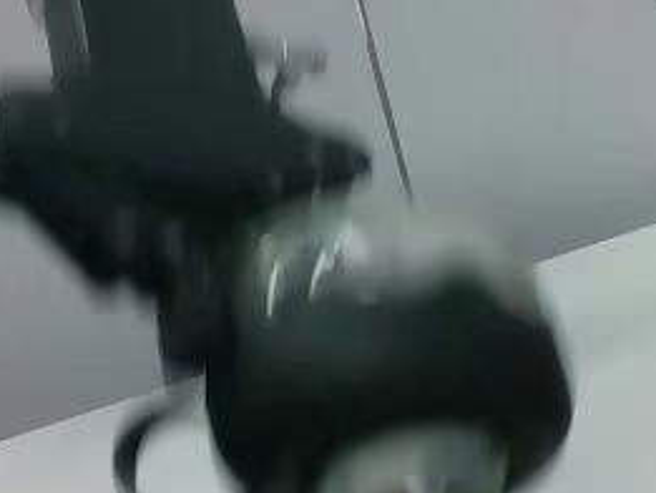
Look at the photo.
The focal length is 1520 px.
[request] Quick one: depth of pixel (601, 396)?
A: 45.2 centimetres B: 68.2 centimetres
[reply] B
[request] Kindly provide the distance between pixel (81, 381) and pixel (340, 86).
A: 11.0 centimetres B: 23.8 centimetres
[reply] B
[request] Length of the straight line joining pixel (149, 333) and pixel (453, 114)?
A: 22.5 centimetres B: 55.0 centimetres C: 85.9 centimetres D: 35.2 centimetres
[reply] A
[request] Need to know the nearer one: pixel (446, 3) or pixel (639, 481).
A: pixel (639, 481) B: pixel (446, 3)
[reply] A
